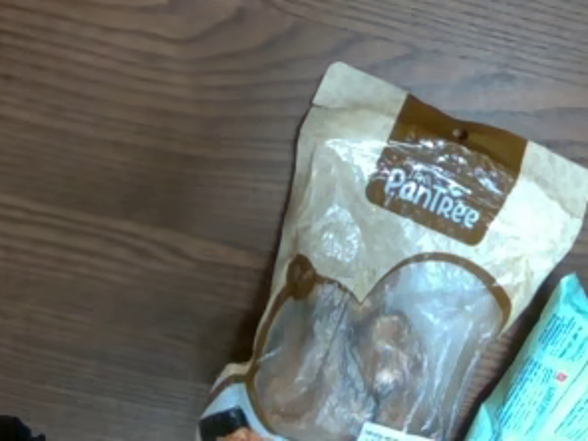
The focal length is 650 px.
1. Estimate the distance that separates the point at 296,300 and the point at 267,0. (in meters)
Roughly 0.16 meters.
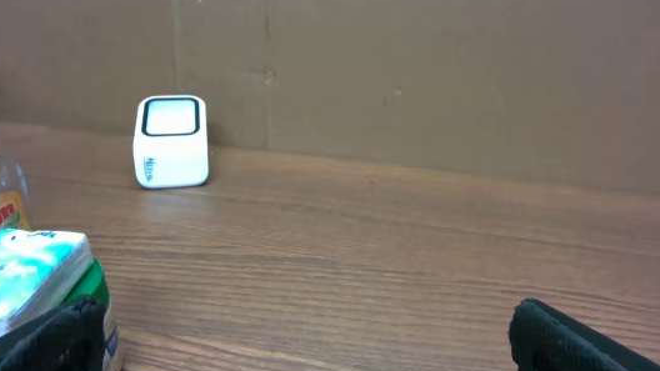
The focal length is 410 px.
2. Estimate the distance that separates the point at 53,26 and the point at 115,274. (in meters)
Roughly 0.47 meters.
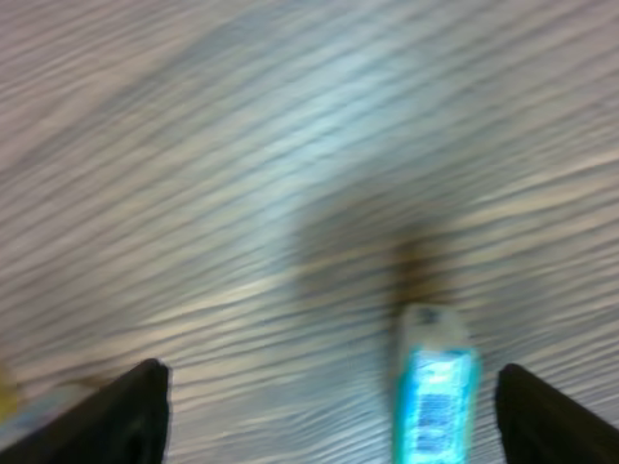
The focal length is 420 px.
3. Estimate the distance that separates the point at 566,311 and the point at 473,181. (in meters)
Roughly 0.08 meters.
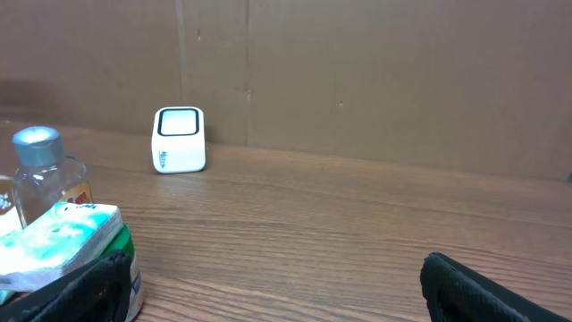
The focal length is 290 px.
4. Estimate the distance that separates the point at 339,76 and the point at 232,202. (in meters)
Roughly 0.31 meters.
